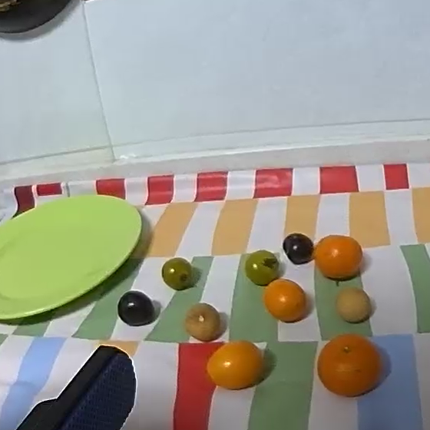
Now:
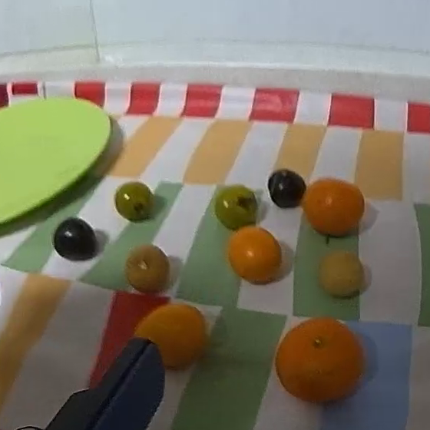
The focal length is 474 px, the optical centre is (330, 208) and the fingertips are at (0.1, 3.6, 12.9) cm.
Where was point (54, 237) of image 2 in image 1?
[118, 309]
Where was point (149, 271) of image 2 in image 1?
[207, 322]
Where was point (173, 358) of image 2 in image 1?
[237, 381]
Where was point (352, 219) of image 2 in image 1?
[353, 265]
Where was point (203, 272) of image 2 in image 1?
[246, 319]
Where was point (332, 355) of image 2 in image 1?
[358, 357]
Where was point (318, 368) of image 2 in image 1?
[350, 367]
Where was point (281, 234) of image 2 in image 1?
[302, 283]
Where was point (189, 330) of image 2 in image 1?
[247, 361]
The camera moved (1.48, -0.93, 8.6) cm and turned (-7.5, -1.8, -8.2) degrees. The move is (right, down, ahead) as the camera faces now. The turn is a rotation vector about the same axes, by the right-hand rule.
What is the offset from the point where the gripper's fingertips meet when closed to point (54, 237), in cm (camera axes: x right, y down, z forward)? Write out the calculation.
In image 1: (118, 309)
Lens distortion: too large to triangulate
Depth: about 26.8 cm
Right of the camera: about -17.8 cm
Down from the camera: about 1.9 cm
From the fingertips = (right, down, depth) - fingertips = (-17.8, 1.9, 26.8) - (0.1, 3.6, 12.9) = (-17.9, -1.7, 13.9) cm
Between the fingers? no
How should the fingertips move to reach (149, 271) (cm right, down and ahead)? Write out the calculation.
In image 1: (207, 322)
Lens distortion: noticeable, but triangulation still works here
Without the rotation = (207, 322) rotated by (7.5, 1.8, 8.2) degrees = (215, 241)
Parallax in x = 215 - 149 = 66 px
Pixels from centre = 215 - 330 = -115 px
Depth = (focal length * move right - pixels from centre * move ahead) / parallax = (474 * 1.48 - (-115) * 8.6) / 66 = (701.52 - (-989)) / 66 = 1690.52 / 66 = 25.6 cm
Right of the camera: about -10.4 cm
Down from the camera: about 3.6 cm
From the fingertips = (right, down, depth) - fingertips = (-10.4, 3.6, 25.6) - (0.1, 3.6, 12.9) = (-10.5, 0.0, 12.7) cm
Between the fingers? no
